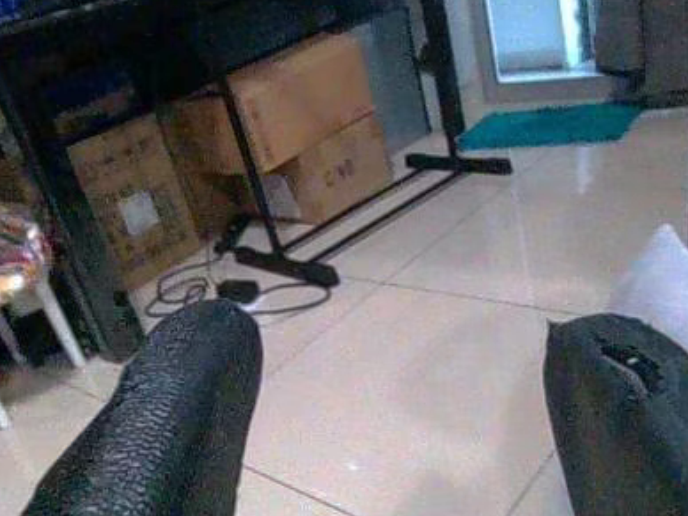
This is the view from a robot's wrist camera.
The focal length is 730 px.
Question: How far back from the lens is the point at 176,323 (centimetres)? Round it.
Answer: 9

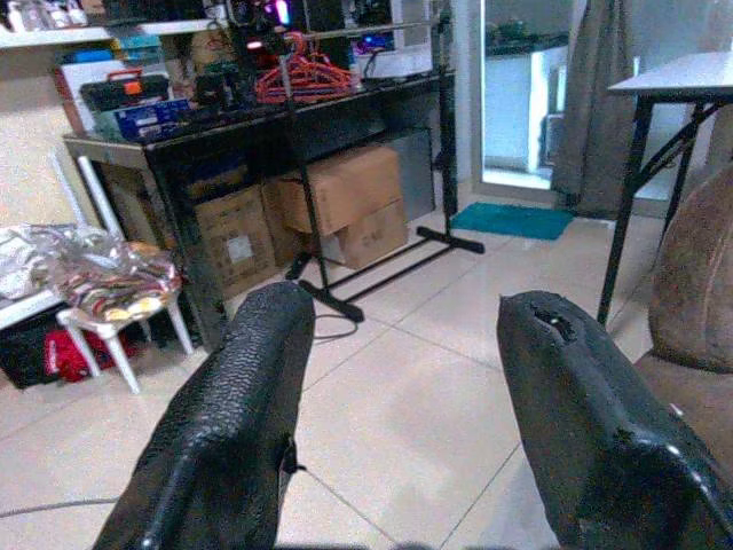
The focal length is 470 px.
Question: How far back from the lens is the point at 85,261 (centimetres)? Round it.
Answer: 122

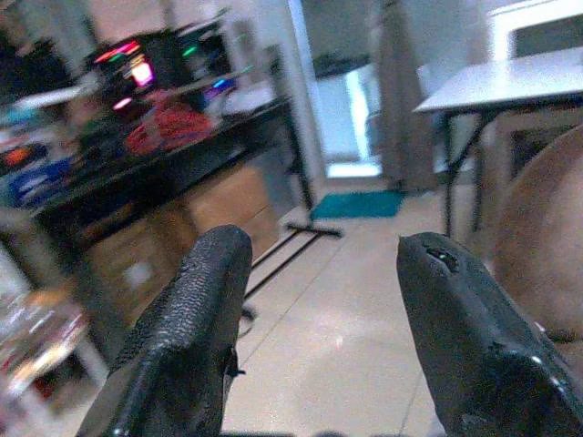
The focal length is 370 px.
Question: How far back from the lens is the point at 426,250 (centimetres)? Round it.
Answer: 9

